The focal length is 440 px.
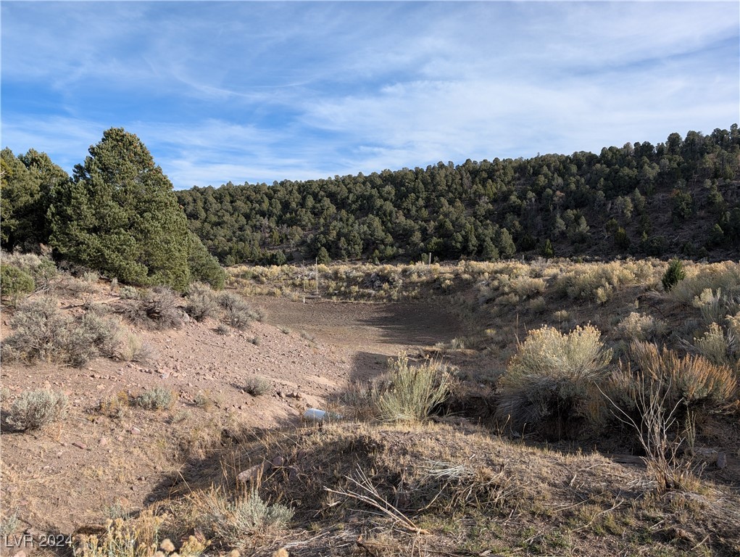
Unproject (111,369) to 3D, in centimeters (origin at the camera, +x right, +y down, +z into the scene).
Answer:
(-421, 148, 712)

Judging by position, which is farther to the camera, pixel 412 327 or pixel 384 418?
pixel 412 327

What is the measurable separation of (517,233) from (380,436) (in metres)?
42.5

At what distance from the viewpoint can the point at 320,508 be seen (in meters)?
3.77

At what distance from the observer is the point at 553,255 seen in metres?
37.7

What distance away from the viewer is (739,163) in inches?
1583

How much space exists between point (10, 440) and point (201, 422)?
85.3 inches

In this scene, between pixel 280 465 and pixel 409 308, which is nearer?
pixel 280 465

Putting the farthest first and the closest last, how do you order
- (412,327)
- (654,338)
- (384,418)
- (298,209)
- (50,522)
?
(298,209) > (412,327) > (654,338) > (384,418) > (50,522)

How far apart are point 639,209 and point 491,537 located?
44.3 m

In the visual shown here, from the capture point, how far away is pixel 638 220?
39.1 meters

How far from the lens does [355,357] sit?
13.7 m

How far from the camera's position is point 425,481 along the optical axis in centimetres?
365

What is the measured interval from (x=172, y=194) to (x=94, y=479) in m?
11.6

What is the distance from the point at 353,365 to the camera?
1259cm

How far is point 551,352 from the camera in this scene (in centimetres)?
614

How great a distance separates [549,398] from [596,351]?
126cm

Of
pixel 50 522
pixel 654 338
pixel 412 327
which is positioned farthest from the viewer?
pixel 412 327

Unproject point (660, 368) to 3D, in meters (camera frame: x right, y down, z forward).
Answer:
(3.54, 1.09, 5.32)

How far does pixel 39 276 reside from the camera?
9.95 m

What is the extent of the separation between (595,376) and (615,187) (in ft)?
148

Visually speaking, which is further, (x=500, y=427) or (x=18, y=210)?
(x=18, y=210)

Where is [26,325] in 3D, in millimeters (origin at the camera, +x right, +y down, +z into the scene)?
(-5381, 732, 6840)
